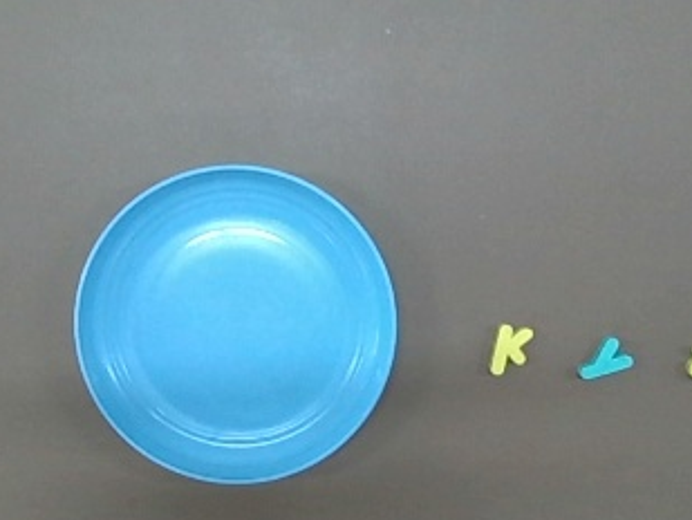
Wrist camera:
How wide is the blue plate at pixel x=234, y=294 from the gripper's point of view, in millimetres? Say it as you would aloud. One hundred ninety-six millimetres.
